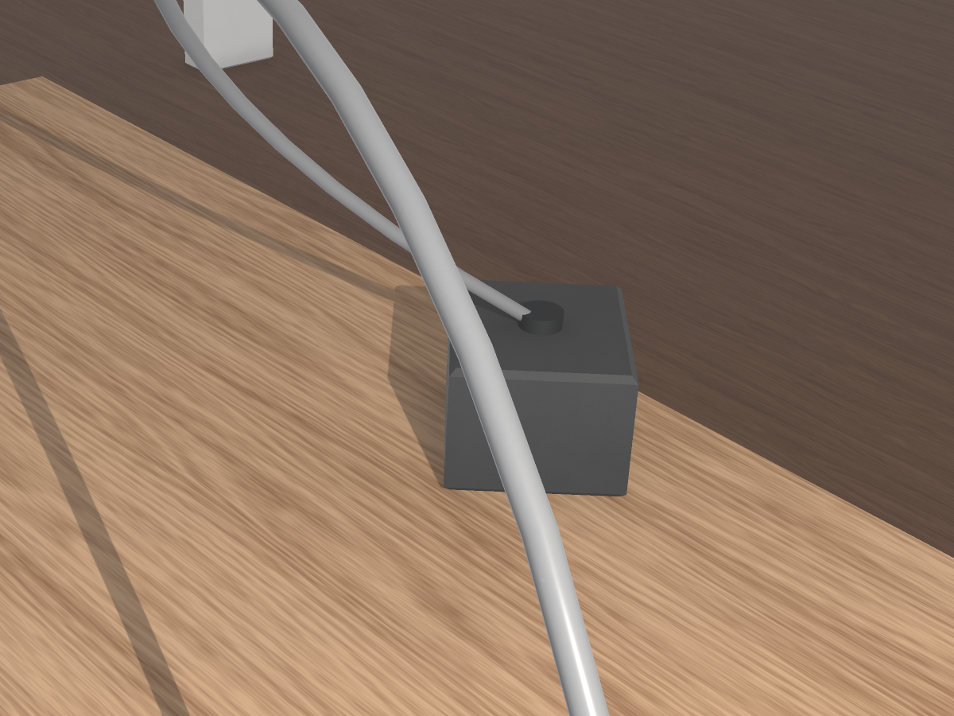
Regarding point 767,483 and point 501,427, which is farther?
point 767,483

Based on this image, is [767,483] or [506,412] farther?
[767,483]

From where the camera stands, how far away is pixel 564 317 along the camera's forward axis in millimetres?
538

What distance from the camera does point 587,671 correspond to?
0.19 metres

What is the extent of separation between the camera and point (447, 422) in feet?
1.68

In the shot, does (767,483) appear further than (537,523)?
Yes

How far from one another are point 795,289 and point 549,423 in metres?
1.95

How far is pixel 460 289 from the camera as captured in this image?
0.21 metres

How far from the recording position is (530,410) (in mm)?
510

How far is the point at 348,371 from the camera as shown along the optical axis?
0.59 metres

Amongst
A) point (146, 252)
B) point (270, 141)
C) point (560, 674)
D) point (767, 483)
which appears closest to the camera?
point (560, 674)

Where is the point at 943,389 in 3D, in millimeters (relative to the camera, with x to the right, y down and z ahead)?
(590, 40, 2170)

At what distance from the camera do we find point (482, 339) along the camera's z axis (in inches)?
8.06

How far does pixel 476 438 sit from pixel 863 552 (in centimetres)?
12.0

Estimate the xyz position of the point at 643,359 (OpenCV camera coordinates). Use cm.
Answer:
(21.4, 0.3, 219.8)

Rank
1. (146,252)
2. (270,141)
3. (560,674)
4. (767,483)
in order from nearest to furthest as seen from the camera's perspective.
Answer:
(560,674), (270,141), (767,483), (146,252)

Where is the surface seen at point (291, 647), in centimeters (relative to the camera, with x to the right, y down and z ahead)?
(-4.9, 7.7, 45.4)

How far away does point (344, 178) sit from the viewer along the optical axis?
2676 millimetres

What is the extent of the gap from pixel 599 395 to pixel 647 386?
5.378 feet

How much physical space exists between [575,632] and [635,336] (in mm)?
2068

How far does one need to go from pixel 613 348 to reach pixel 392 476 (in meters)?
0.08

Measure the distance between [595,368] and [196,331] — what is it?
0.17 meters

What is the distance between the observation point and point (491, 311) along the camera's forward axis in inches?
21.21
